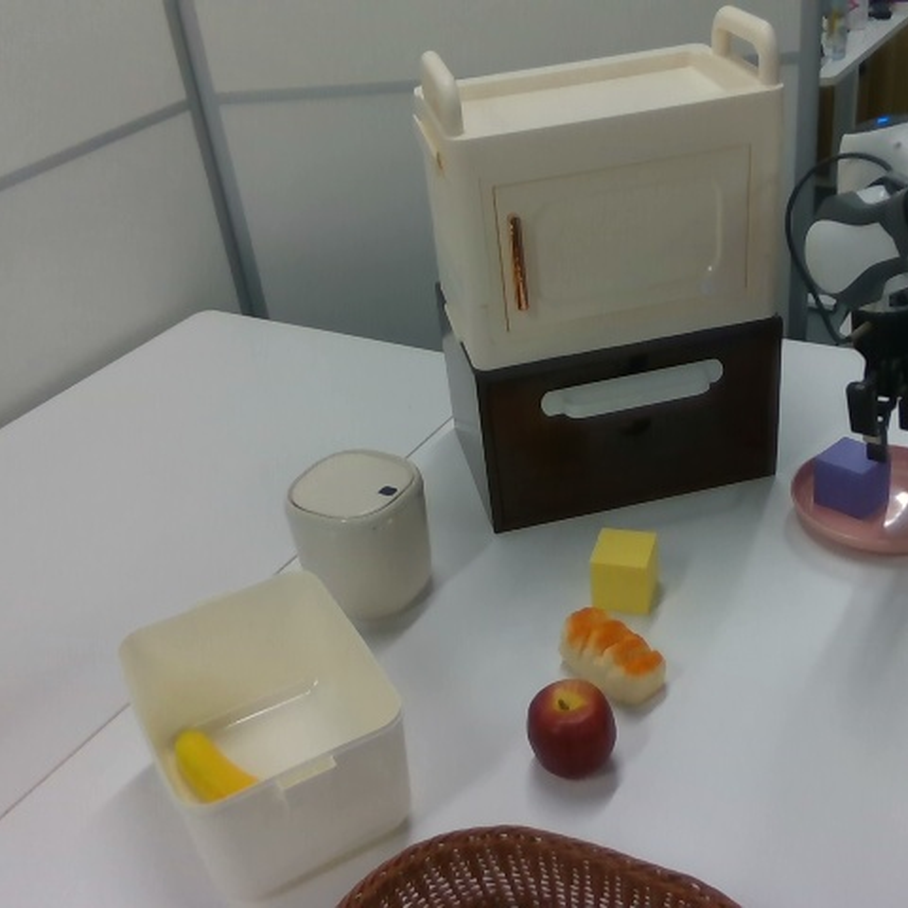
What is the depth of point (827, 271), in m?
1.016
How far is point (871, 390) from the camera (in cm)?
116.5
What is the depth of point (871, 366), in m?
1.183
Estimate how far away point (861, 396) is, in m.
1.172
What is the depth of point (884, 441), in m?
1.215
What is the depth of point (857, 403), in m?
1.186
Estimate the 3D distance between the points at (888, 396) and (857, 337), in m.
0.073
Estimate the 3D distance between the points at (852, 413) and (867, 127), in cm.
28.8
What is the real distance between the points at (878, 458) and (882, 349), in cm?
12.6
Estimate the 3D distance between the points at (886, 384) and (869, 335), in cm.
5.8
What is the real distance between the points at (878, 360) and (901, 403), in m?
0.115
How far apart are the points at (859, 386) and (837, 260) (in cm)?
20.9
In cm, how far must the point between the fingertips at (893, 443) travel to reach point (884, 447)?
4.5
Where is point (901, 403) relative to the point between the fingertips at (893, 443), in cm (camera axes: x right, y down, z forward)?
1.2, -4.4, 1.1
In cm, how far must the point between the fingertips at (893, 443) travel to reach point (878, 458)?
4.7
